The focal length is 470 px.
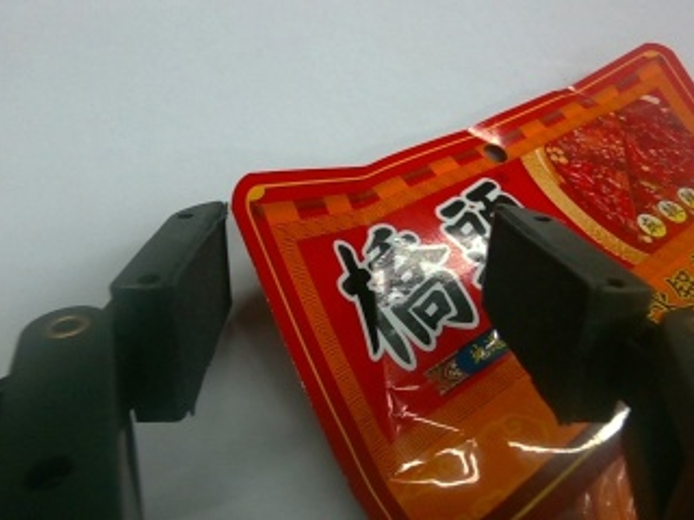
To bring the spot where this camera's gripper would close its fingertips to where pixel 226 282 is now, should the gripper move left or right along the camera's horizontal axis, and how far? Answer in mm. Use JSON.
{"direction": "left", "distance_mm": 26}

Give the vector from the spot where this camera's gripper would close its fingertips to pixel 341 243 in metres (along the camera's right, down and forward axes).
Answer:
(-0.002, 0.001, 0.004)

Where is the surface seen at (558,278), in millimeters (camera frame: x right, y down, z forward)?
(35, 3, 80)

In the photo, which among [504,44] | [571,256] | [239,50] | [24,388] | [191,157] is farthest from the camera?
[504,44]

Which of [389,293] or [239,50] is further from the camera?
[239,50]

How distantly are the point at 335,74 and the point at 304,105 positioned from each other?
0.019 m

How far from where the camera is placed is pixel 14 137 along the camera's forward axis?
4.62 inches

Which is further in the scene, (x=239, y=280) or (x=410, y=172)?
(x=410, y=172)

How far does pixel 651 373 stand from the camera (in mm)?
70

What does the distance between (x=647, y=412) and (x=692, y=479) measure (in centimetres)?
1.5

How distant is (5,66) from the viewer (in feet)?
0.421

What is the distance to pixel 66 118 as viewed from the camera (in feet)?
0.407

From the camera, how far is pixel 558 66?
0.627ft

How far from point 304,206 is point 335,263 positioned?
0.048 ft

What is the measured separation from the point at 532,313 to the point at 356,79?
0.346ft

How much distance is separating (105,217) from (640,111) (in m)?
0.181

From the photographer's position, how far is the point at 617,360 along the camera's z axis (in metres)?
0.077

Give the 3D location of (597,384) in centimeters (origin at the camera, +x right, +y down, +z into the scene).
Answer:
(4.0, 2.0, 7.8)

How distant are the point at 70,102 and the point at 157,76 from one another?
0.026 meters

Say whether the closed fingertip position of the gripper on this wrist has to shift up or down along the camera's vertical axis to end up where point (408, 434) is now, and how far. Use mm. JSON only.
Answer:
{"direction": "down", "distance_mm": 40}

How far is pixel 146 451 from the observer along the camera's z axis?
0.291ft

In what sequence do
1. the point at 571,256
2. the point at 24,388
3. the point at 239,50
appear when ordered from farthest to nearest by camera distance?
the point at 239,50
the point at 571,256
the point at 24,388

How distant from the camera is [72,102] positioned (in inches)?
5.00

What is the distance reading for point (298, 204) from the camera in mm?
107

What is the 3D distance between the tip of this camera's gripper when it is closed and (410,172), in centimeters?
3.7

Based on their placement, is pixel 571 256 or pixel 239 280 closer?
pixel 571 256

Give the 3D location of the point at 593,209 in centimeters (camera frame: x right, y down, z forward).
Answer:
(7.3, -1.5, 14.2)
